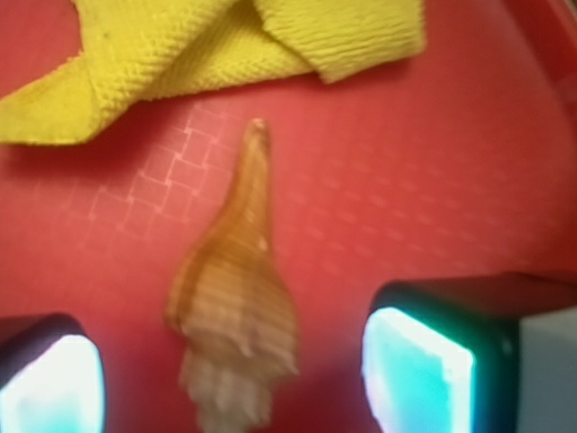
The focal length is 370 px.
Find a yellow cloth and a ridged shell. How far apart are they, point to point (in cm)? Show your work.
Yellow cloth: at (221, 11), depth ≈ 9.3 cm
Ridged shell: at (232, 319), depth ≈ 7.8 cm
Offset across the image ≈ 7.4 cm
Depth offset = 9.3 - 7.8 = 1.5 cm
Distance = sqrt(offset across the image^2 + depth offset^2) = sqrt(7.4^2 + 1.5^2) = 7.6 cm
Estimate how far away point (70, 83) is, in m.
0.10
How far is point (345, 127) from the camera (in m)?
0.12
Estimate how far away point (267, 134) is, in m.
0.11
